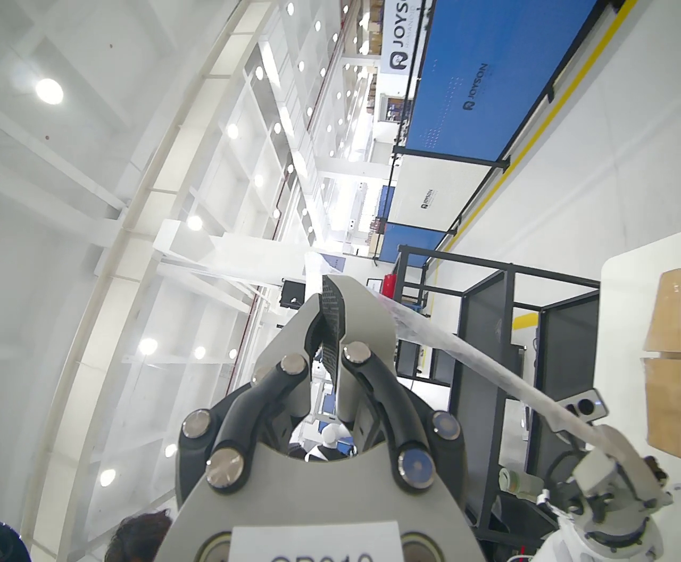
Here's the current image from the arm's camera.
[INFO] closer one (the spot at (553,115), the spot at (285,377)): spot at (285,377)
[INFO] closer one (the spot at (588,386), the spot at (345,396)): spot at (345,396)
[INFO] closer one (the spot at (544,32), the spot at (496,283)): spot at (496,283)
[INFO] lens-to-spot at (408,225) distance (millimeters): 3850
